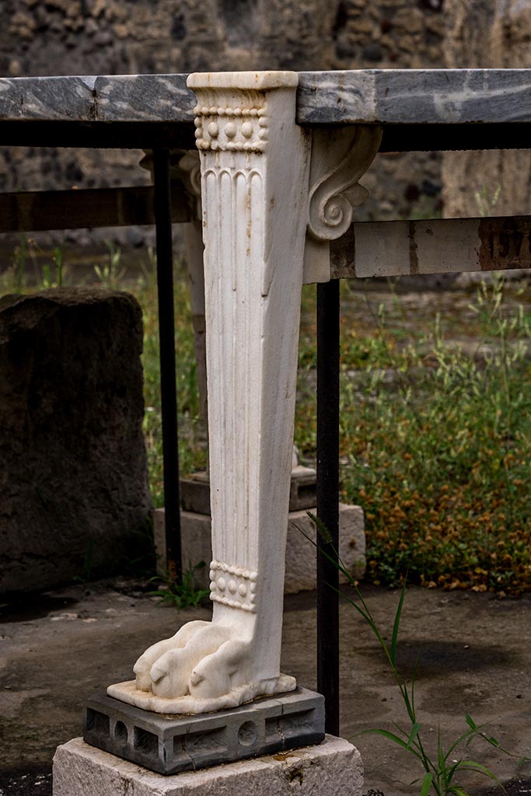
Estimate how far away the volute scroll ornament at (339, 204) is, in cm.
443.7
